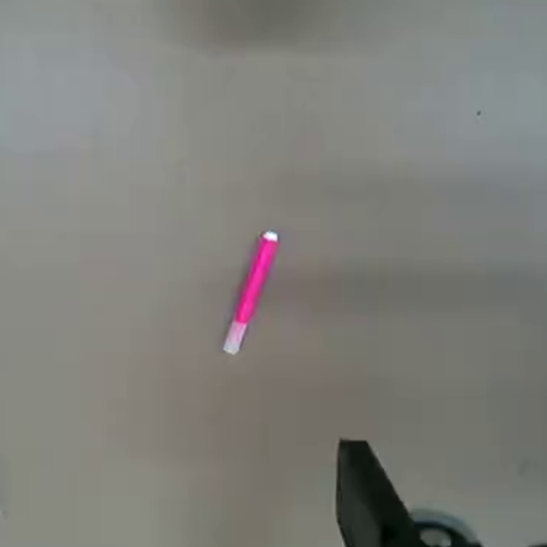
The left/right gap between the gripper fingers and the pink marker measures 67 millimetres to the right.
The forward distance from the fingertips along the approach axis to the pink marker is 436 millimetres.
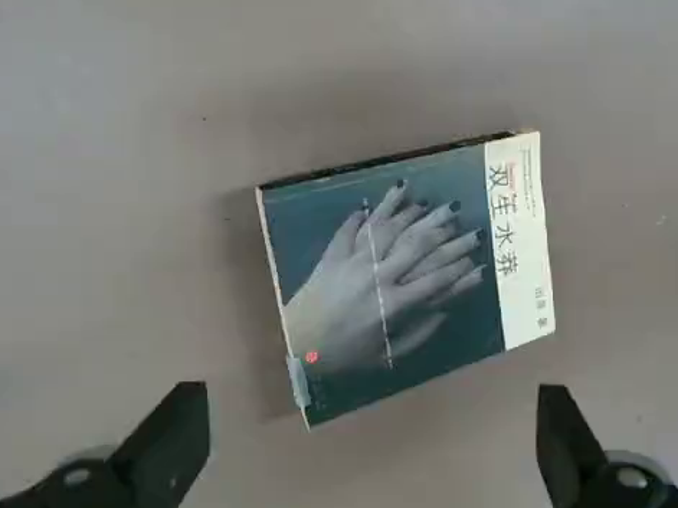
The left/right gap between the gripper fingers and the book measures 8 millimetres to the right.
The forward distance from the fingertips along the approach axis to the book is 229 millimetres.
